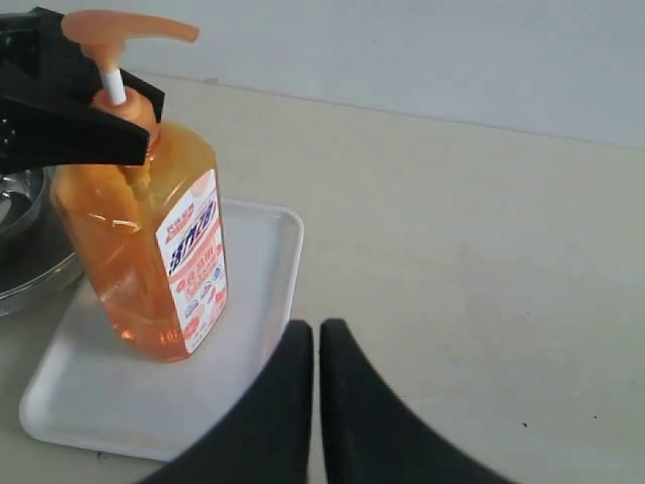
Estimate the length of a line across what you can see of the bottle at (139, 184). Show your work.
True size ≈ 10.1 cm
Edges: (51, 192), (218, 178)
Apparent size = sqrt((218 - 51)^2 + (192 - 178)^2) = 168 px
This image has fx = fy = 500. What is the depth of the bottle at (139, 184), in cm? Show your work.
Depth = focal length * true size / apparent size = 500 * 10.1 / 168 = 30.1 cm
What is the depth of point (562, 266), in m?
0.537
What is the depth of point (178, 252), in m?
0.325
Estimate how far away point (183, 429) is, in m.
0.403
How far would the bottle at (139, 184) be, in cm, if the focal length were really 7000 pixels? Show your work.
Depth = focal length * true size / apparent size = 7000 * 10.1 / 168 = 420.8 cm
